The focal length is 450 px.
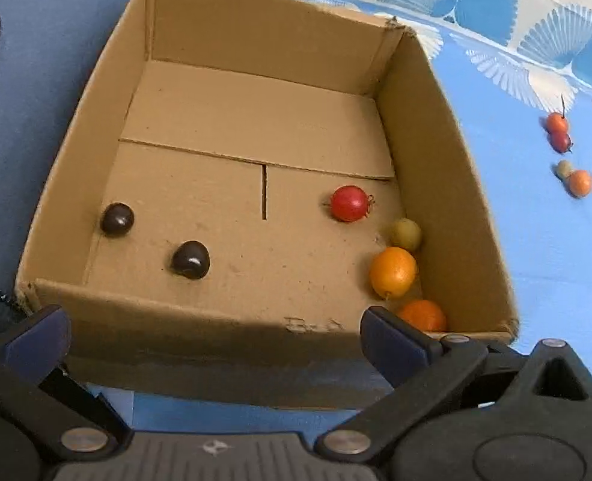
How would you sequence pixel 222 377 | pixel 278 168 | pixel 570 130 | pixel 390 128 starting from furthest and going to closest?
1. pixel 570 130
2. pixel 390 128
3. pixel 278 168
4. pixel 222 377

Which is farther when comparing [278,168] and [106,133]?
[278,168]

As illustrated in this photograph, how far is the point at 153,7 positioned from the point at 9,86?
0.20m

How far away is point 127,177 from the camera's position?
34.8cm

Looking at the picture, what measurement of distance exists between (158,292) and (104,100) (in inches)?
5.80

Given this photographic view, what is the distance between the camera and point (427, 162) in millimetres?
376

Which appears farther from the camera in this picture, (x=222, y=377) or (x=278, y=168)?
(x=278, y=168)

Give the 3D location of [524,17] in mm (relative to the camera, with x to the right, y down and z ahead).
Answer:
(434, -381, 660)

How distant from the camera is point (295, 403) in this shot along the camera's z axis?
30.2 centimetres

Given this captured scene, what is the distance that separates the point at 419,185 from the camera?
38.4 centimetres

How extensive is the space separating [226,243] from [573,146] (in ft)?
1.90

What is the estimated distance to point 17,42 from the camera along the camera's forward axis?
0.824 feet

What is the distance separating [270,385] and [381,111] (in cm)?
32.5

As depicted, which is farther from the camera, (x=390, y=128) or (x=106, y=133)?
(x=390, y=128)

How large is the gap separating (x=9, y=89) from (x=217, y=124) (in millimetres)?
204

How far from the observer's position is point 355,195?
37.1cm

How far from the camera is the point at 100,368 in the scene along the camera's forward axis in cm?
25.2

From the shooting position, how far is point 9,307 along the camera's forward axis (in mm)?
232

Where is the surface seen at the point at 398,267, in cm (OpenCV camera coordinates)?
(7.7, 2.1, 32.9)

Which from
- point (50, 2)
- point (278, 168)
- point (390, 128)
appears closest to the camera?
point (50, 2)

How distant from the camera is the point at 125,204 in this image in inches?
12.34

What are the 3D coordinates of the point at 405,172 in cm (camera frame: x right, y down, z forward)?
(10.5, -6.2, 41.3)

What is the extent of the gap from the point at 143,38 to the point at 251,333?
1.104 feet
